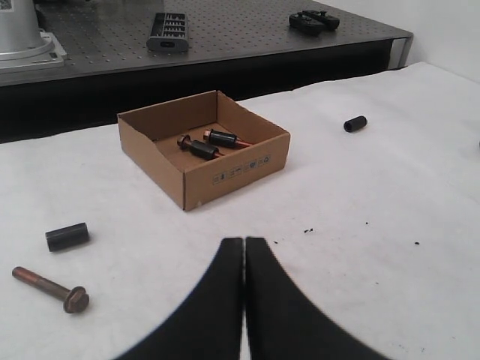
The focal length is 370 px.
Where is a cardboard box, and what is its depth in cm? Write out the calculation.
Location: (232, 169)
Edge pixels: (138, 166), (284, 129)
Size in pixels = sqrt((284 - 138)^2 + (166 - 129)^2) = 151 px
True size: about 17.8 cm
Distance = focal length * true size / size in pixels = 370 * 17.8 / 151 = 43.6 cm
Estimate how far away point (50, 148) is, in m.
0.45
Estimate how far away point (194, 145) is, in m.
0.46
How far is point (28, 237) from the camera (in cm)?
33.4
